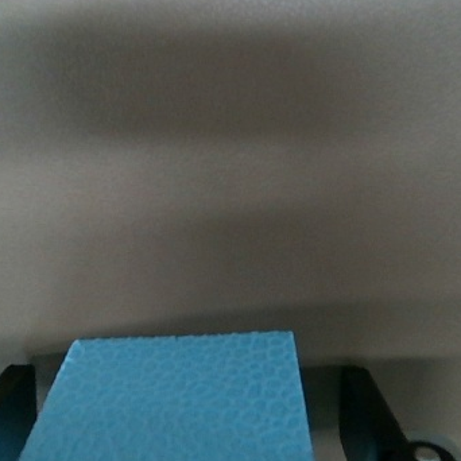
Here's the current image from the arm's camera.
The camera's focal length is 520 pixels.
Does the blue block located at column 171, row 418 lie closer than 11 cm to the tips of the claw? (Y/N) Y.
